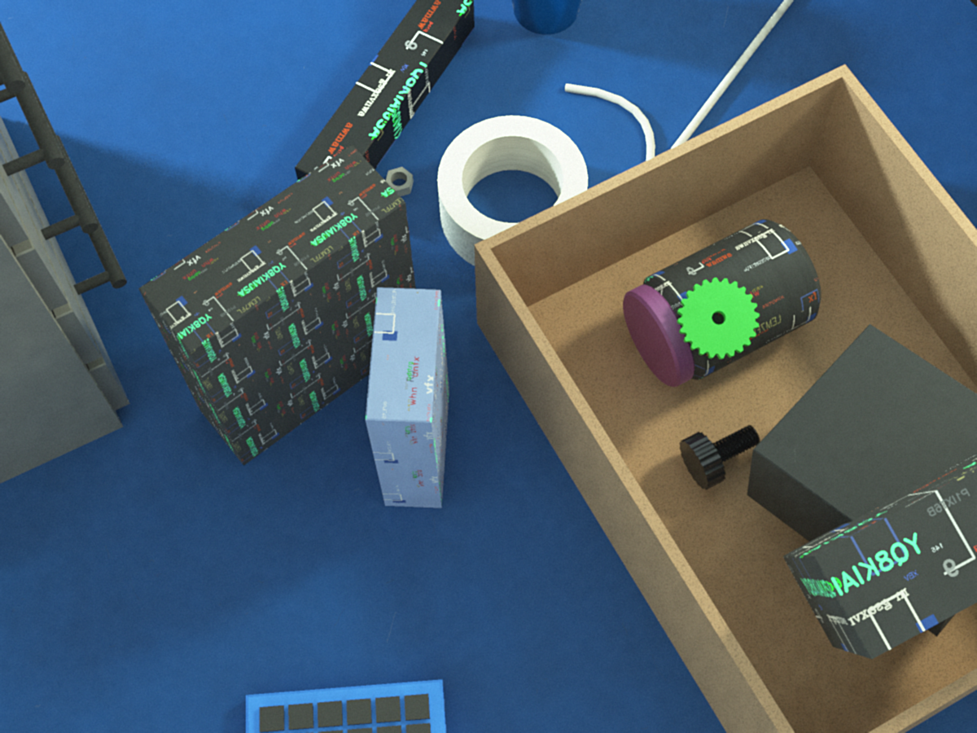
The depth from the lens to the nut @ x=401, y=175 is 111 centimeters.
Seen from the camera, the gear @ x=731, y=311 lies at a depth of 97 centimeters.
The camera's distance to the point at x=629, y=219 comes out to 103 centimeters.
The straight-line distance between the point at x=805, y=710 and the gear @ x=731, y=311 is 27 centimeters.
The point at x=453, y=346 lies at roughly 106 centimeters from the camera.
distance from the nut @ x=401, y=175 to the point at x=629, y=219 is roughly 19 centimeters
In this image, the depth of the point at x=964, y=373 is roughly 104 centimeters.
